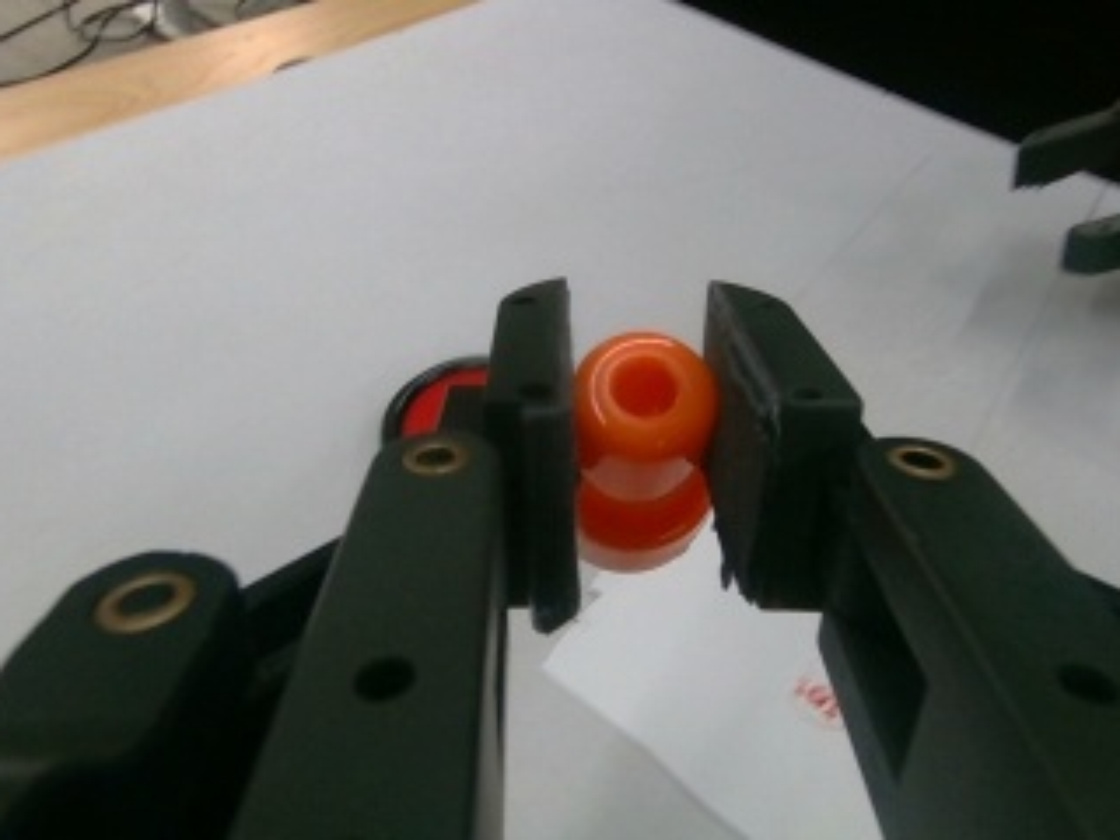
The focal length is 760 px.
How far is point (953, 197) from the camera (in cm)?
42.0
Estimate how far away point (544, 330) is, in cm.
9.6
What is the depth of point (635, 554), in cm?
10.8
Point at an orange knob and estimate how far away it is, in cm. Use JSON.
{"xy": [642, 379], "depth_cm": 10.3}
